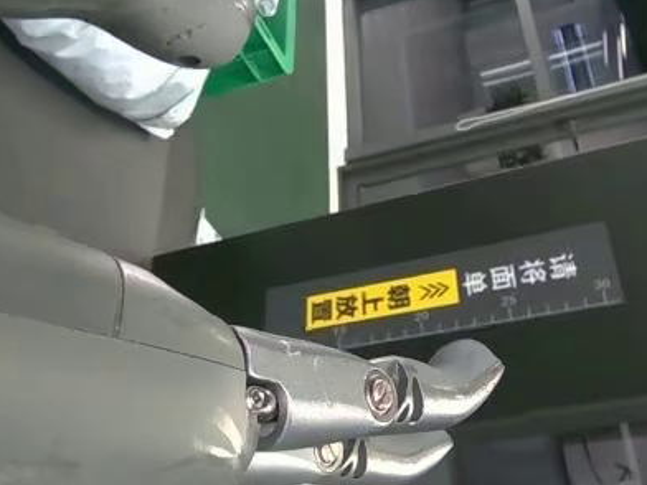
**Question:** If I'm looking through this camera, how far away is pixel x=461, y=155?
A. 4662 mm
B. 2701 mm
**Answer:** B. 2701 mm

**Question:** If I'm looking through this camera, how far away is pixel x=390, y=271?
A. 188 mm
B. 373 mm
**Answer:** B. 373 mm

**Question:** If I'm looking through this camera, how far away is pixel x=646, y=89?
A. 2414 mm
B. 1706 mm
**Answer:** A. 2414 mm

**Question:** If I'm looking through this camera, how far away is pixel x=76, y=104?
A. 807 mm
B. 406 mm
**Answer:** B. 406 mm

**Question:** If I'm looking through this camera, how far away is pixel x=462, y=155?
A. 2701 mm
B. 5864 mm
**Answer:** A. 2701 mm

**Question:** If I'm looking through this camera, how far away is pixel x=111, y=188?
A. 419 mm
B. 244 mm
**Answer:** A. 419 mm

